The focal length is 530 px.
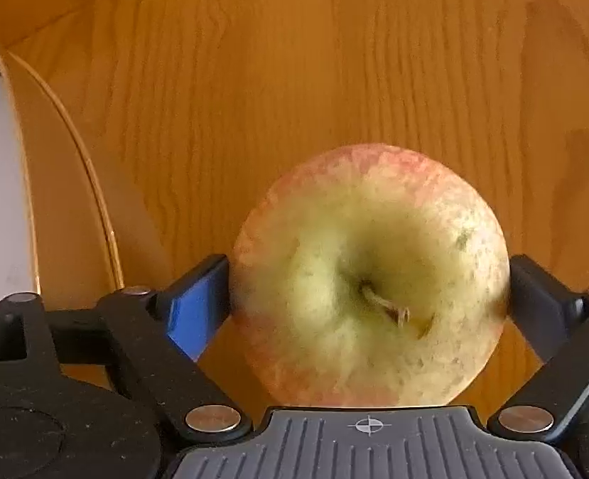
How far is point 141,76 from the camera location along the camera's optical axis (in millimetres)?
249

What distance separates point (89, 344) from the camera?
0.092 metres

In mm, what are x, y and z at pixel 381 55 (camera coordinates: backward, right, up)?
(-220, 37, 80)

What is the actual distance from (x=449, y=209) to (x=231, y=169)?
0.404ft

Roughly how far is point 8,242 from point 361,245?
0.176 m

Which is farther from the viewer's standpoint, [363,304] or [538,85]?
[538,85]

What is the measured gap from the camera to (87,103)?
25.3 centimetres

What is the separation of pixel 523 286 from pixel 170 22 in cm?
22.1

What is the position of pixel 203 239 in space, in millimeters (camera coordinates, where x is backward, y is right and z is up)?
(-216, -37, 0)

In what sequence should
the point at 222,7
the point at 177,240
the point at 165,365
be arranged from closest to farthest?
the point at 165,365 < the point at 177,240 < the point at 222,7

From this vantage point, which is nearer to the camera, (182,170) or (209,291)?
(209,291)

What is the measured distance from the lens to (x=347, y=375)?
0.118 metres

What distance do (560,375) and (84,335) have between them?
79mm

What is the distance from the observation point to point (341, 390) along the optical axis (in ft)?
0.388

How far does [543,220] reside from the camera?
185 mm

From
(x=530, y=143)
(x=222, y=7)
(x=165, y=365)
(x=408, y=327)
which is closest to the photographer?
(x=165, y=365)

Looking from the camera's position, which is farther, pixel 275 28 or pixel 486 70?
pixel 275 28

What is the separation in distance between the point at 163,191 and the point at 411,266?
140 millimetres

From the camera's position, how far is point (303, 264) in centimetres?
12.2

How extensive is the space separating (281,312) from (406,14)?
0.539 ft

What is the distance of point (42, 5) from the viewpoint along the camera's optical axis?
0.267 meters

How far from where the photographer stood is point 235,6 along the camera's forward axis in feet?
0.813

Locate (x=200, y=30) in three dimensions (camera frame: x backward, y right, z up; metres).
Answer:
(-0.248, -0.049, 0.102)
